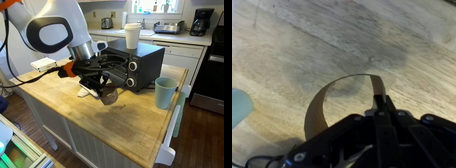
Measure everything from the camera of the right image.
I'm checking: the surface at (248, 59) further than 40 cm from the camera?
No.
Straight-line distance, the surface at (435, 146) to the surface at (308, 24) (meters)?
About 0.222 m.
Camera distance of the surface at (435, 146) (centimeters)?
About 8.4 cm.
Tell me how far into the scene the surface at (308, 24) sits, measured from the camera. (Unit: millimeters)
About 246 mm.
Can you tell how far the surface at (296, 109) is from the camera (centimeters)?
About 31.1 cm.
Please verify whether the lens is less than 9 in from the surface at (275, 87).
No.
